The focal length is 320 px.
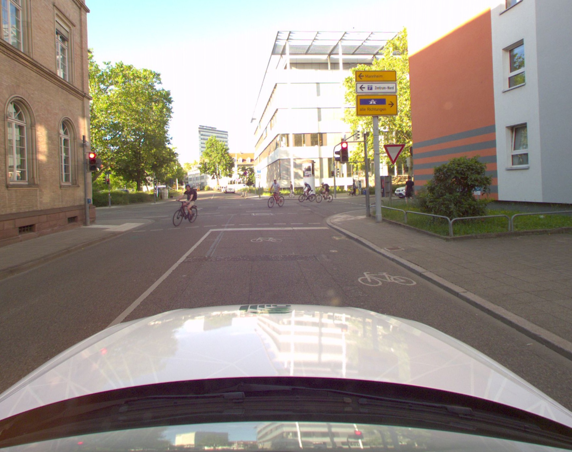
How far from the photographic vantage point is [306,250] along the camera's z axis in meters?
7.63

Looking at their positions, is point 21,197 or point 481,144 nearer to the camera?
point 21,197

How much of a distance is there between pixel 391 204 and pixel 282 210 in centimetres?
697

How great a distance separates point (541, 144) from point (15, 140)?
16.9 meters

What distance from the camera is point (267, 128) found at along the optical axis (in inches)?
2361

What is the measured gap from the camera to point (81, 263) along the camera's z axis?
7.15 meters

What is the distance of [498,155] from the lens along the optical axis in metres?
12.2

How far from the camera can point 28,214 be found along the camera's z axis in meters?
9.64

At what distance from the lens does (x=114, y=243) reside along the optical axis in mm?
9542

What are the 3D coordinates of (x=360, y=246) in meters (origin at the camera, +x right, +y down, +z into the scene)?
(1.87, 0.47, 8.41)

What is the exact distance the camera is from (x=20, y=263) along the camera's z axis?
22.5ft

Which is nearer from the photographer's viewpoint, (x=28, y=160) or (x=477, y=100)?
(x=28, y=160)

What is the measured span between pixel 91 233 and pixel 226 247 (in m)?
6.56

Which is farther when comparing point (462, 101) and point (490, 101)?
point (462, 101)

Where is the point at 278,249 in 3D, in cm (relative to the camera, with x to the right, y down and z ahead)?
(-22, 54, 779)

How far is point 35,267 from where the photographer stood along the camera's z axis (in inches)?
273

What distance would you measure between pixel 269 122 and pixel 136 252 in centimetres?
5124

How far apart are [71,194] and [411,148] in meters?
17.8

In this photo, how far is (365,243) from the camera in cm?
851

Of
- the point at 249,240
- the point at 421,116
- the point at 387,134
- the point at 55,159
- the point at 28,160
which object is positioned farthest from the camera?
the point at 387,134

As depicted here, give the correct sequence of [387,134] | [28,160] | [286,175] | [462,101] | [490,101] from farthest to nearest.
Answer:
[286,175] > [387,134] > [462,101] > [490,101] > [28,160]

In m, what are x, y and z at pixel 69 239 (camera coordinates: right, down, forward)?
(-6.94, 0.44, 9.73)

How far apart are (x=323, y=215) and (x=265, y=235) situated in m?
6.42
